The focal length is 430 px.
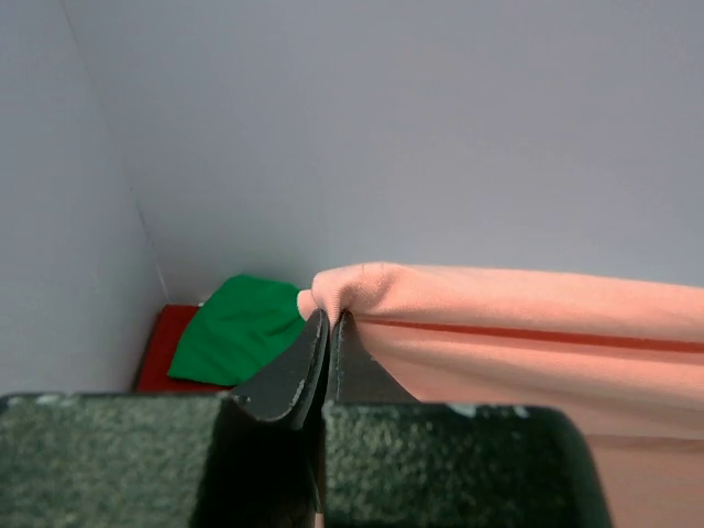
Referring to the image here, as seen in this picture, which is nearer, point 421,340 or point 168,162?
point 421,340

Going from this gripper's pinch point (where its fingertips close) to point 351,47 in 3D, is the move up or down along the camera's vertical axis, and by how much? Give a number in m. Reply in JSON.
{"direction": "up", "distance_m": 0.267}

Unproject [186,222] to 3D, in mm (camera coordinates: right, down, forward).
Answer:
(-253, -68, 664)

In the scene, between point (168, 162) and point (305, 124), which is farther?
point (168, 162)

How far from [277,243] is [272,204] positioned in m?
0.077

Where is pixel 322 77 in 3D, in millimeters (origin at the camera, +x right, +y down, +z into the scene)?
(-33, -226, 511)

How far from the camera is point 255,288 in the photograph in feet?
2.287

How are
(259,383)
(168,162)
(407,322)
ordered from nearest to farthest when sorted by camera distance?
(259,383)
(407,322)
(168,162)

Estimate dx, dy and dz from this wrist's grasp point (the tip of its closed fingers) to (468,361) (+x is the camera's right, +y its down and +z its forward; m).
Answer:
(0.047, 0.015, 0.001)

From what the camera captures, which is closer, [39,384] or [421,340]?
[421,340]

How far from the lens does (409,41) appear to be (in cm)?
48.2

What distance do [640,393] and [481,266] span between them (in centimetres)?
57.7

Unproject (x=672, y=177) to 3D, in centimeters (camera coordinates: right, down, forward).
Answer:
(45.7, -12.7, 60.4)

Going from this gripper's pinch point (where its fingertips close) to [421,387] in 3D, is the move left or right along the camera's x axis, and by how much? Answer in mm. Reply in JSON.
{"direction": "right", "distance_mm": 33}

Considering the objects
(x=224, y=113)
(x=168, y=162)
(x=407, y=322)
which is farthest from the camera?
(x=168, y=162)

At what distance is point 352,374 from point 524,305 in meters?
0.078

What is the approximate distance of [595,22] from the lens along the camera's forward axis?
18.45 inches

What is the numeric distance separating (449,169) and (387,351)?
1.618ft

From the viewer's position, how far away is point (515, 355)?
149 millimetres

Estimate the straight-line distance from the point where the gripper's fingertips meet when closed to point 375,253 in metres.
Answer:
0.558

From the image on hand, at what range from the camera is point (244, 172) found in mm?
601

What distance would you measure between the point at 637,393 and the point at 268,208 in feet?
1.815

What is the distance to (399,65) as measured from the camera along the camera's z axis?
1.644 feet

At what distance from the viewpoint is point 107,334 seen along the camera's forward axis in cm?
56.8

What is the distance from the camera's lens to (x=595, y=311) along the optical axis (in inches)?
5.58

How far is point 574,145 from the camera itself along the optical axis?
57.0 cm

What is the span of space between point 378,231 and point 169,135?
0.325 meters
